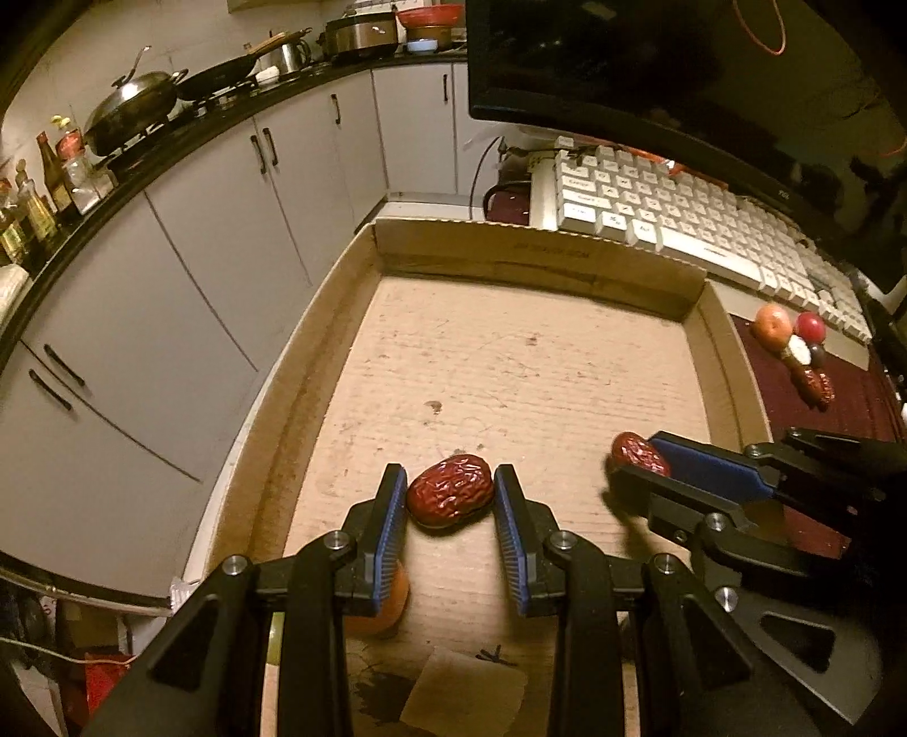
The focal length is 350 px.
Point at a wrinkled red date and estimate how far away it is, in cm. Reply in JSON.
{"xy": [458, 485], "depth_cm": 11.3}
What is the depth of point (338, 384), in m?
0.162
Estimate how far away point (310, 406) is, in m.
0.145
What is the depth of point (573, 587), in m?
0.062
